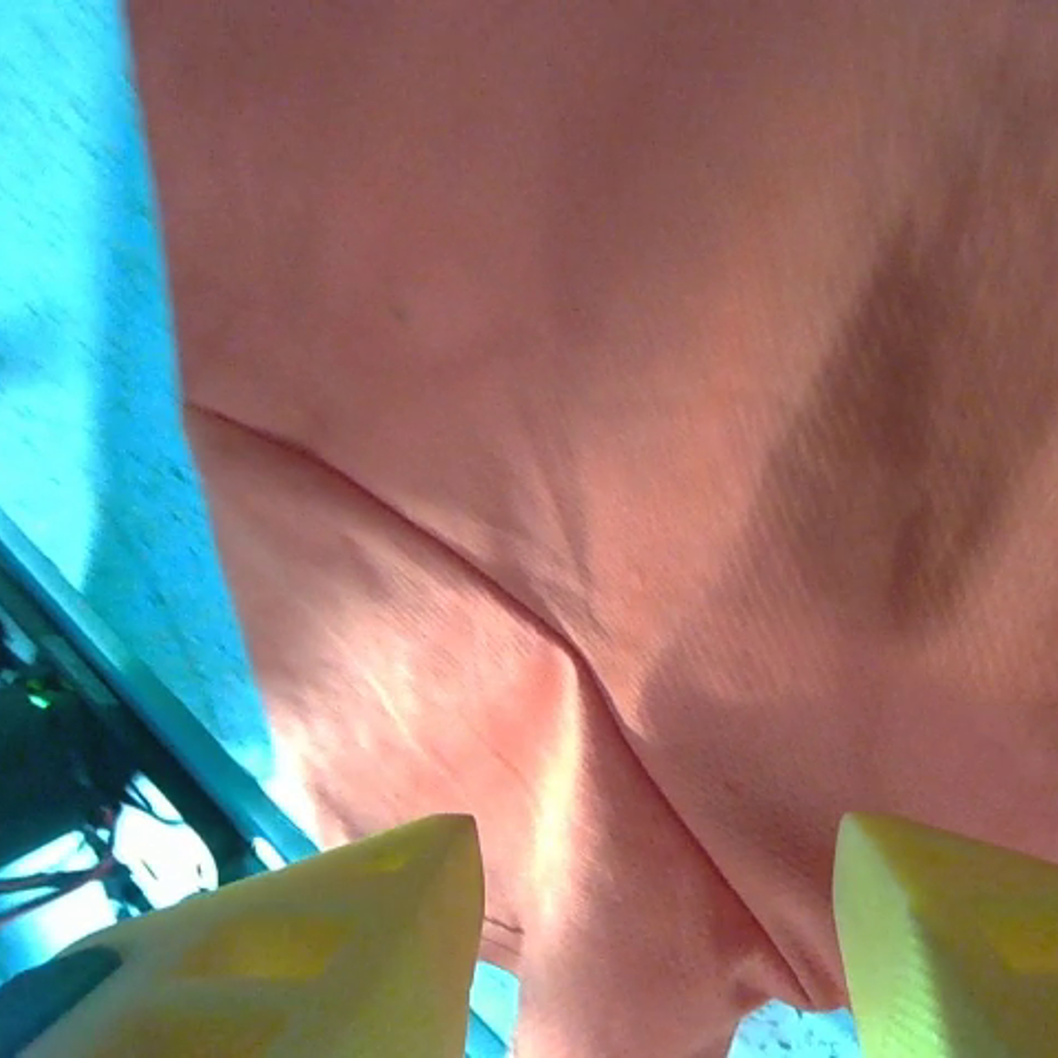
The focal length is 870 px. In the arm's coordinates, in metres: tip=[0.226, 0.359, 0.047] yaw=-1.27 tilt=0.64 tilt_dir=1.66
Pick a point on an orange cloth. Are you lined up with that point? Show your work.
Orange cloth: at (746, 424)
Where the gripper would land if lowered straight down: (811, 713)
Error right in the image ~ -0.012 m
Error up in the image ~ 0.039 m
Image right, in the arm's axes = (cos(yaw), sin(yaw)) = (cos(-1.27), sin(-1.27)) = (0.296, -0.955)
Image up, in the arm's axes = (-sin(yaw), cos(yaw)) = (0.955, 0.296)
Move = error right * image right + error up * image up = -0.012 * (0.296, -0.955) + 0.039 * (0.955, 0.296) = (0.034, 0.023) m
Goal = tip + move = (0.226, 0.359) + (0.034, 0.023) = (0.260, 0.382) m
Length of the move = sqrt(0.034**2 + 0.023**2) = 0.041 m
Lined up (within 0.02 m)? 0.041 >= 0.02, so no
